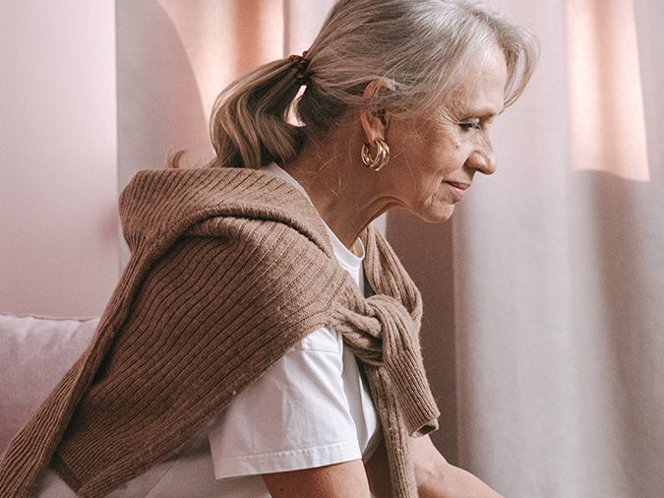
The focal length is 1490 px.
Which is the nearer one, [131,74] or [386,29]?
[386,29]

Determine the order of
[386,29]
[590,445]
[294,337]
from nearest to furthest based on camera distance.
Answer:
[294,337] → [386,29] → [590,445]

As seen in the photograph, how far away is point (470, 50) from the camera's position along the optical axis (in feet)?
5.32

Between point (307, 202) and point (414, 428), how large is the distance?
0.84 ft

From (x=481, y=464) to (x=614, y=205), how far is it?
47 centimetres

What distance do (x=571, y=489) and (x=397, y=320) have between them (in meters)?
0.99

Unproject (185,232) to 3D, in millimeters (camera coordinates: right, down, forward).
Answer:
(-139, -15, 1405)

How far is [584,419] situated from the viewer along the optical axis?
95.7 inches

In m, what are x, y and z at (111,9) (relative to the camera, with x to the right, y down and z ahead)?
(-0.41, -0.44, 2.73)

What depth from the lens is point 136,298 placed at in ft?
4.73

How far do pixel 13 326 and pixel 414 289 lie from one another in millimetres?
664

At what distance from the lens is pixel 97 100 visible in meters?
2.72

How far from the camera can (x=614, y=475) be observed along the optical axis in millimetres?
2432

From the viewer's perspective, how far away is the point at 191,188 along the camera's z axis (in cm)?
145

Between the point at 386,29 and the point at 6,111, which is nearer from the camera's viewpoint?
the point at 386,29

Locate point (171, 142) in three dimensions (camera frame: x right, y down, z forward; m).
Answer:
(-0.27, -0.18, 2.50)

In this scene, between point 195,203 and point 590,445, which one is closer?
point 195,203

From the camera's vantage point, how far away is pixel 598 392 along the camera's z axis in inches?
96.0

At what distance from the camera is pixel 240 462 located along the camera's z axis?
53.2 inches

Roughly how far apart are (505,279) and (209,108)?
579mm

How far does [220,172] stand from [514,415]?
1.04 meters

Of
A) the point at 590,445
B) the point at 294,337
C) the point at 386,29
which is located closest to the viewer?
the point at 294,337

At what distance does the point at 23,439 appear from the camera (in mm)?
1509
